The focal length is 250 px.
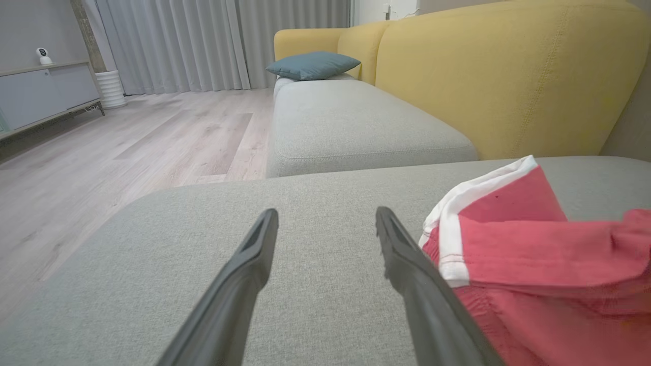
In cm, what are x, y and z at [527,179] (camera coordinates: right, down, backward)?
(15.4, -1.1, -18.5)

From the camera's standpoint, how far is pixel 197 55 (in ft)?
10.197

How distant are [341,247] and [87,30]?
3.513 meters

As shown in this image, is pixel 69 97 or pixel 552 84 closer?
pixel 552 84

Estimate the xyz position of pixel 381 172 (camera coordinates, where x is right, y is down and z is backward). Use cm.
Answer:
(9.7, -3.9, -43.4)

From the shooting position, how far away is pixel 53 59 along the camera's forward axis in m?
2.080

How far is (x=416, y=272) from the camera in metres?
0.070

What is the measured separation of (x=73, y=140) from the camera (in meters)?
1.726

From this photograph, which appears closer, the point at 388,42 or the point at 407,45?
the point at 407,45

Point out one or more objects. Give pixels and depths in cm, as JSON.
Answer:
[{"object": "wooden floor", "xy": [153, 137], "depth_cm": 173.6}, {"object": "garment", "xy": [533, 264], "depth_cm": 15.9}, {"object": "blue pillow", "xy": [313, 65], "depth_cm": 153.2}]

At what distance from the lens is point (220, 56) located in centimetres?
315.0

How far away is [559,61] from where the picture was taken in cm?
49.8

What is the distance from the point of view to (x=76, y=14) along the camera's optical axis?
2.193 m

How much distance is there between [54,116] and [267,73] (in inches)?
89.85

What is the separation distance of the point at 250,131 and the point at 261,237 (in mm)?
1870

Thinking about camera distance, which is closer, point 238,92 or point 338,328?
point 338,328

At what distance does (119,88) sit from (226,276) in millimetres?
3514

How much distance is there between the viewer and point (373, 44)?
4.893 feet
